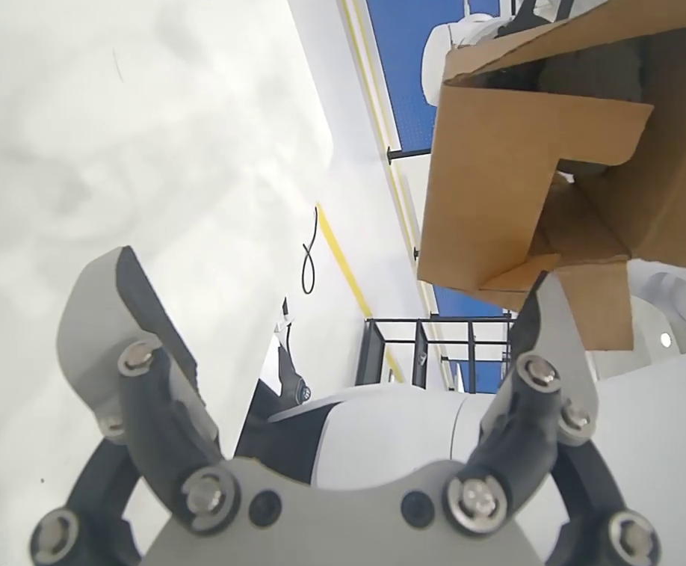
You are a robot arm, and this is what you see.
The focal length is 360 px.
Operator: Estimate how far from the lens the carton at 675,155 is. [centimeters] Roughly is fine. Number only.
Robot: 11
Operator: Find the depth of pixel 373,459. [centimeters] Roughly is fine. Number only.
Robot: 46
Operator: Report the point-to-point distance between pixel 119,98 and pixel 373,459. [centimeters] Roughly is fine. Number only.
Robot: 46
